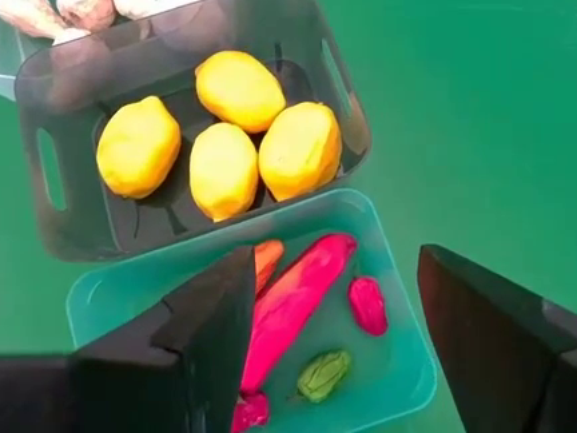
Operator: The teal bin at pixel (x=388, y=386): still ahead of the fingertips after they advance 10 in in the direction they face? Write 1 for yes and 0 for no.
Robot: 0
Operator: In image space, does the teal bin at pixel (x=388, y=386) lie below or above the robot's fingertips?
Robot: below
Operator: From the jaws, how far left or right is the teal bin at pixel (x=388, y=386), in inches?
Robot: right: 2.0
